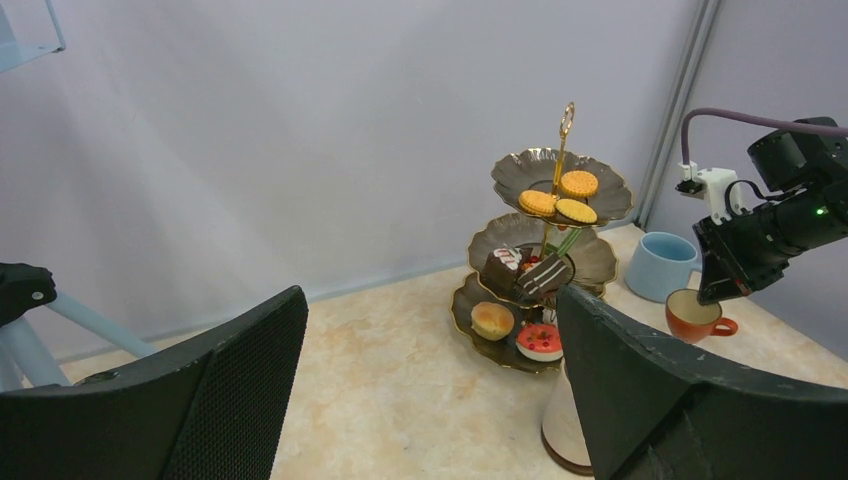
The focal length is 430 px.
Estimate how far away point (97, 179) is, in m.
0.55
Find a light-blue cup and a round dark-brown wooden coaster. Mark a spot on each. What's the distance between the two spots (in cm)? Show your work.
Light-blue cup: pixel (663, 262), depth ≈ 70.0 cm
Round dark-brown wooden coaster: pixel (557, 459), depth ≈ 49.6 cm
Gap in the image plane ≈ 31.8 cm
Depth gap = 70.0 - 49.6 = 20.4 cm
Total distance = √(gap in the image plane² + depth gap²) = √(31.8² + 20.4²) = 37.8 cm
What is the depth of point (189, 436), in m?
0.08
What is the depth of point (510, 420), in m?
0.55
